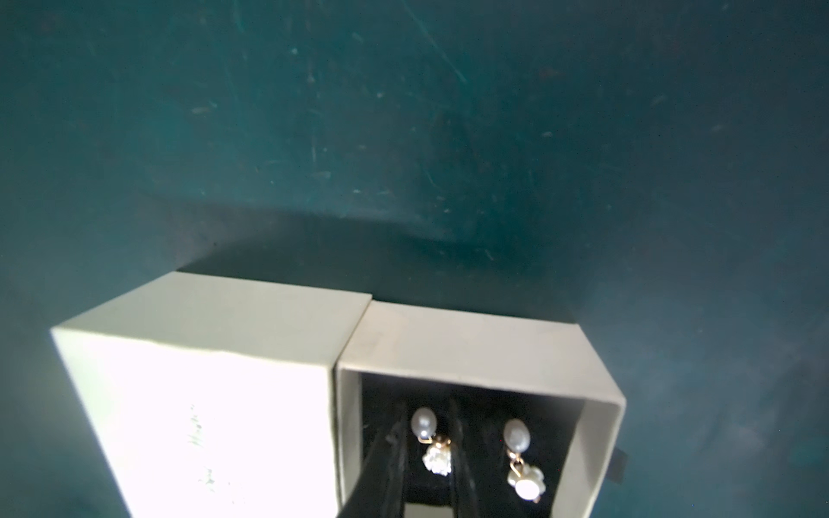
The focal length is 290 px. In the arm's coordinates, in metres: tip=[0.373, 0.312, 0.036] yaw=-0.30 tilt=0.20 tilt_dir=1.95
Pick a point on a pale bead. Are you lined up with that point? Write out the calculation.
Pale bead: at (424, 432)
Where the gripper would land: (427, 373)
Gap right in the picture ≈ 0.002 m
Gap up in the picture ≈ 0.009 m, after correcting for the viewing angle (in raw pixels, the point is below the landing spot)
Picture right, in the arm's axes = (cos(yaw), sin(yaw)) = (cos(-0.30), sin(-0.30)) = (0.955, -0.296)
Picture up, in the arm's axes = (-sin(yaw), cos(yaw)) = (0.296, 0.955)
Move = gap right × picture right + gap up × picture up = 0.002 × (0.955, -0.296) + 0.009 × (0.296, 0.955) = (0.005, 0.008) m
Target = tip + move = (0.373, 0.312) + (0.005, 0.008) = (0.378, 0.320) m
Distance to move = √(0.005² + 0.008²) = 0.009 m
Lined up (within 0.02 m)? 0.009 < 0.02, so yes
